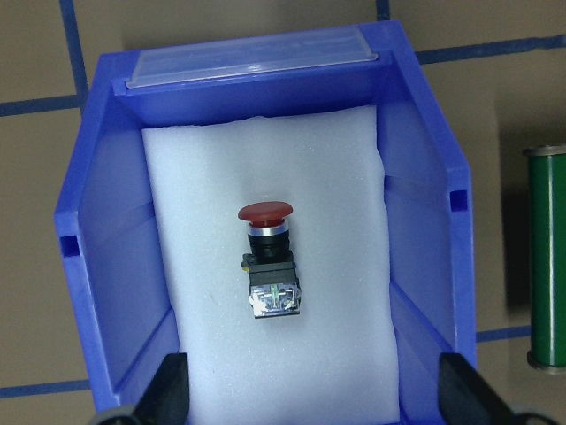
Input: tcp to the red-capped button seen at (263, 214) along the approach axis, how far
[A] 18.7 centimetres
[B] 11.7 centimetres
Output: [B] 11.7 centimetres
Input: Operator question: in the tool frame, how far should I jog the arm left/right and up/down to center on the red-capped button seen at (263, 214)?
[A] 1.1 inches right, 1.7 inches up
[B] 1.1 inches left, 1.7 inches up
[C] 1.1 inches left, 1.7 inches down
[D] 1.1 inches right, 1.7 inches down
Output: [B] 1.1 inches left, 1.7 inches up
